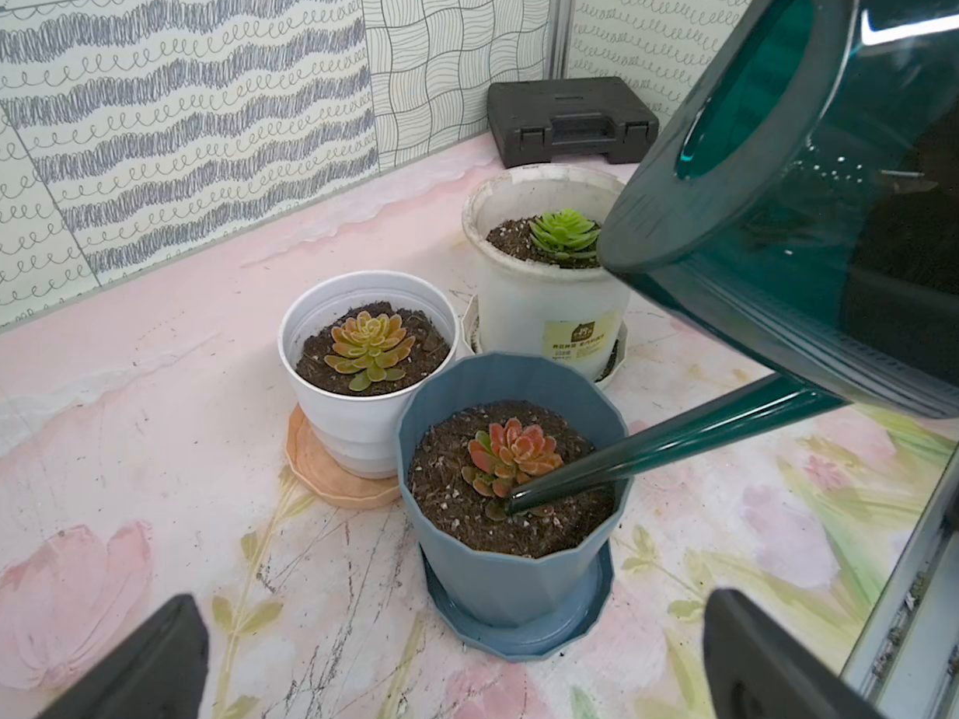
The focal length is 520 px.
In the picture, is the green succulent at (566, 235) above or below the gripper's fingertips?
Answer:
Above.
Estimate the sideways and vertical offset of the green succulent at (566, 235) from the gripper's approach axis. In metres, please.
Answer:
Right: 0.096 meters / down: 0.051 meters.
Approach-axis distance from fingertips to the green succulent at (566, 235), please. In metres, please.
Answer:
0.375 meters.
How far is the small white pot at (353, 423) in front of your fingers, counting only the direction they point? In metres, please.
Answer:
0.222 meters.
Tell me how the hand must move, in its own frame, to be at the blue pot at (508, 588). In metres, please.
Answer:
Right: 0.028 meters / down: 0.153 meters / forward: 0.126 meters.
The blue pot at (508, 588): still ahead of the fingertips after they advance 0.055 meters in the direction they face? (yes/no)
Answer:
Yes.
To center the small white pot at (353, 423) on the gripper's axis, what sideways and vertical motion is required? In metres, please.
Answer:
Left: 0.068 meters / down: 0.125 meters.
